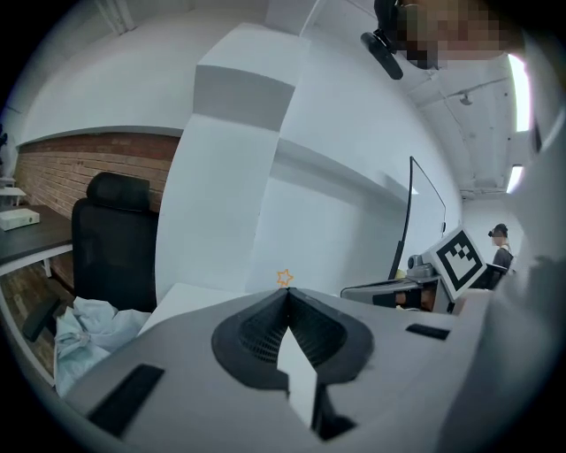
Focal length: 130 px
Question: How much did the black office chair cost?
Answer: Can't tell from the photo

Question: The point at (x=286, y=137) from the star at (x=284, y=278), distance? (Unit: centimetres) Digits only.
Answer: 77.3

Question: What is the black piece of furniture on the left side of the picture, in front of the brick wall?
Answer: It is an office chair with a headrest.

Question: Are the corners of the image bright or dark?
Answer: Dark, almost black

